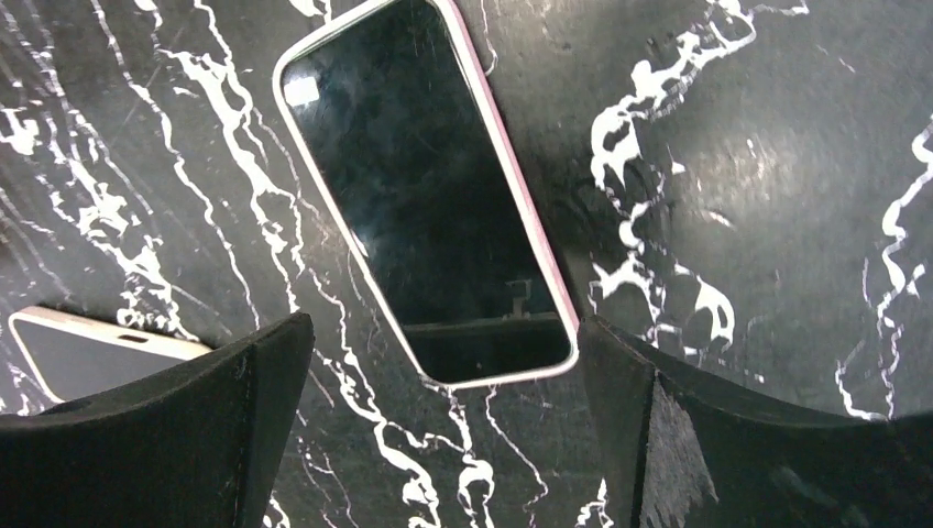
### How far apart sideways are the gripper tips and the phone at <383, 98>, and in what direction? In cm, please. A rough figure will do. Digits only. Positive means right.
-2

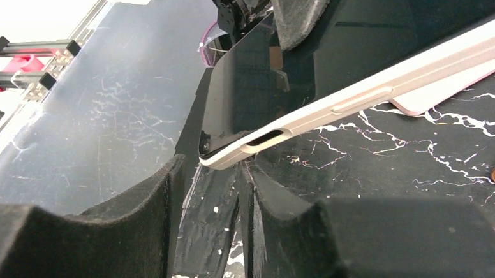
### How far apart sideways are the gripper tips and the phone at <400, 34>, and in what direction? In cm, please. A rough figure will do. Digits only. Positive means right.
+5

